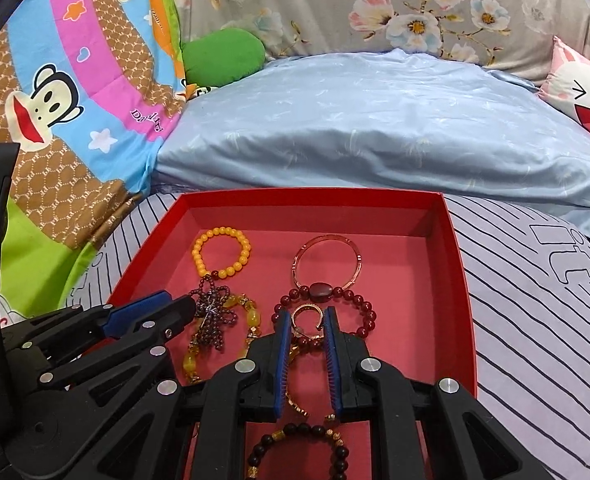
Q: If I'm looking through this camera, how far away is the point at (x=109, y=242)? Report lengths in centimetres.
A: 30.4
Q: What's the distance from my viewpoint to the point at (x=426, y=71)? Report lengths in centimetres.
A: 58.3
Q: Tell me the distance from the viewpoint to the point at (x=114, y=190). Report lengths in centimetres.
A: 34.0
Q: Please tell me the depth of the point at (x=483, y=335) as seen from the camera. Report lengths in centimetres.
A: 13.1
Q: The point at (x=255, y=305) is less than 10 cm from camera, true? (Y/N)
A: N
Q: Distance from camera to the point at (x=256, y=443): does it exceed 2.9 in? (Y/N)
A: Y
